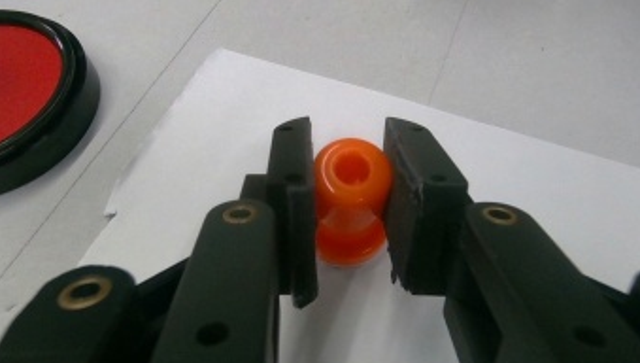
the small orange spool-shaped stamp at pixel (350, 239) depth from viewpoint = 10.2 centimetres
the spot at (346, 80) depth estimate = 14.6 centimetres
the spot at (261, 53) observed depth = 15.2 centimetres
